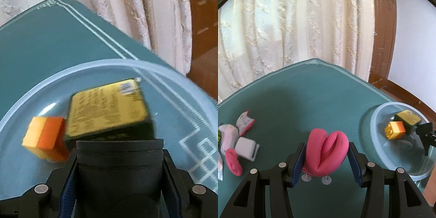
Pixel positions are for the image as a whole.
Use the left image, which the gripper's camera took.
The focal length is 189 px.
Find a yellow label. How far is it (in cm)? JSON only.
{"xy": [108, 107], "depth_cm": 14.7}
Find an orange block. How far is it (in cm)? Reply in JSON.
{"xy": [47, 135], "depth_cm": 15.5}
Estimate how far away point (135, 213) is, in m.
0.089
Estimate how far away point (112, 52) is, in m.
0.266
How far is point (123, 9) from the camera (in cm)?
66.7
